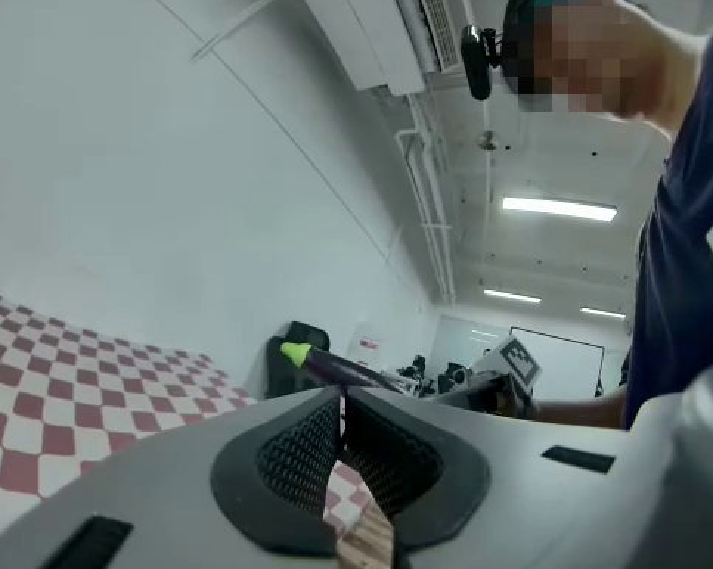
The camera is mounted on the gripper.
[request] From the camera, how far is the spot at pixel column 198, row 249? Roughly is fine.
[reply] 0.9 meters.
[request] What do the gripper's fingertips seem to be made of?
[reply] Black rubber or soft plastic
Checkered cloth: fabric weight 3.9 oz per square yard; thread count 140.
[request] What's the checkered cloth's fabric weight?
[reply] The checkered cloth's fabric weight is 3.9 oz per square yard.
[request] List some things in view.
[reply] Eggplant, gripper, checkered cloth, person, ceiling lights
[request] Does the spot at pixel column 456, row 143 lie beyond 5.5 meters of the camera? Return a boolean.
[reply] False
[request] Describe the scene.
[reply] A gripper with black textured fingers is seen up close in a white room with ceiling lights. A purple eggplant with a green end lies beyond the fingers, near a red and white checkered surface. A person in a dark blue shirt stands on the right, with their face blurred out.
[request] Identify the one closer to the camera: the spot at pixel column 419, row 274 or the eggplant at pixel column 338, row 367.
[reply] The eggplant at pixel column 338, row 367.
